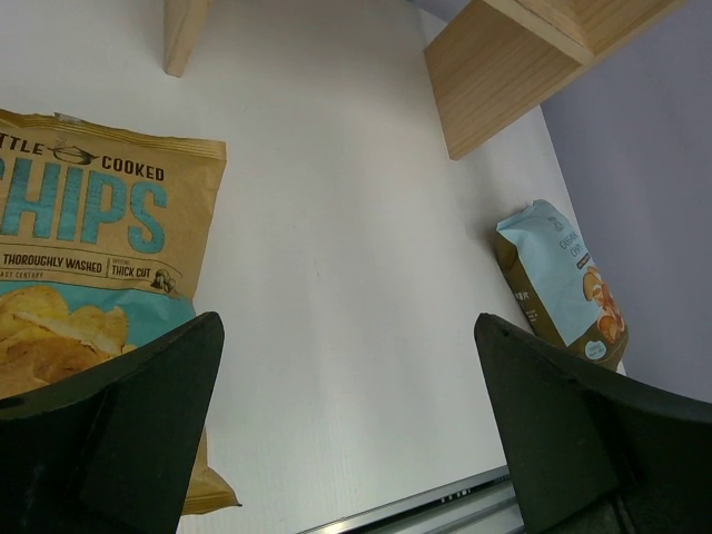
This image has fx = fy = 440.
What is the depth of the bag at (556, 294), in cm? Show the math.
True span ≈ 11.7 cm
Opposite edges: (524, 313), (599, 272)
Span in the image = √((599 − 524)² + (313 − 272)²) = 85 px
Depth = focal length × true span / span in the image = 440 × 11.7 / 85 = 60.6 cm
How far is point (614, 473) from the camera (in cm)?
7.3
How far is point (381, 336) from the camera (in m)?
0.442
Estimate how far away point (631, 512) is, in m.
0.071
